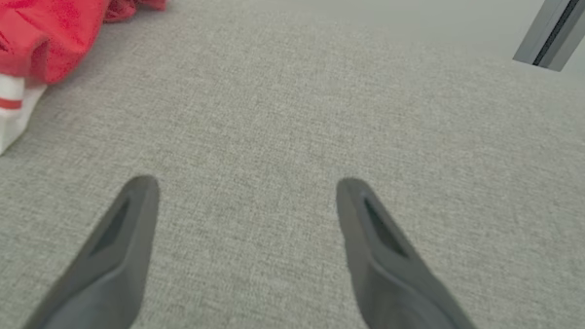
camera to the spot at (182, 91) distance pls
23.8 cm
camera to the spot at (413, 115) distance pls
26.0 cm
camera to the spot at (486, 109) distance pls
28.2 cm
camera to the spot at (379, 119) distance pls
25.0 cm
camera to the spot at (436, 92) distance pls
28.9 cm
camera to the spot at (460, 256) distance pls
18.7 cm
